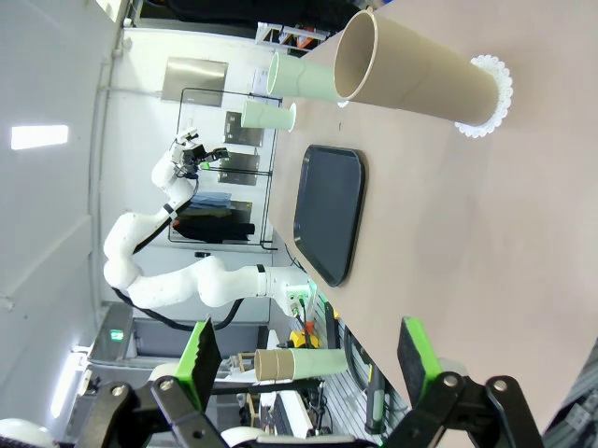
The spot at pixel (411,73) is at a depth of 0.8 feet.
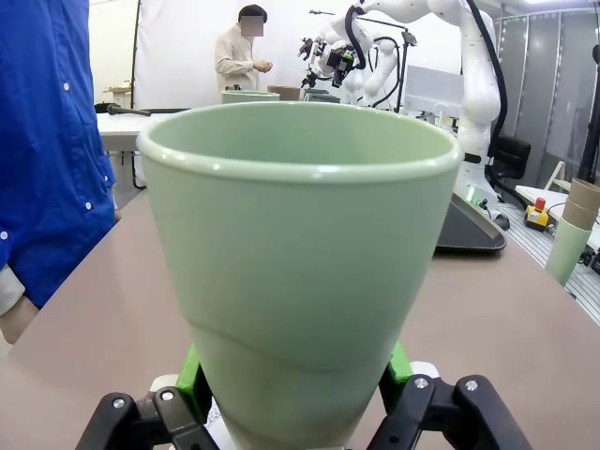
The beige worktop located at (94,329) is at a depth of 0.8 feet.
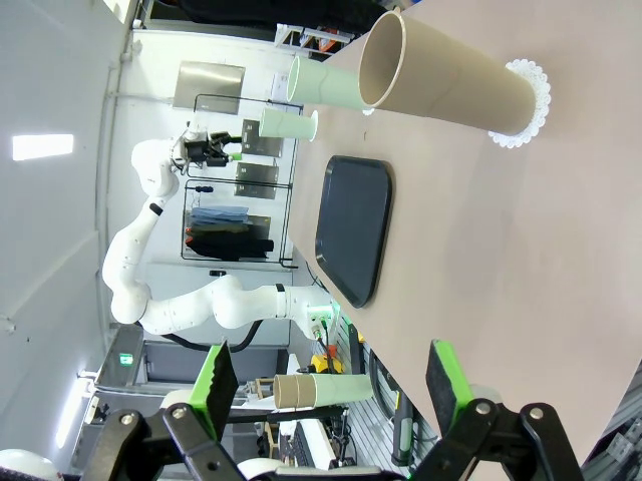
The brown cup located at (441,73) is at a depth of 0.8 feet.
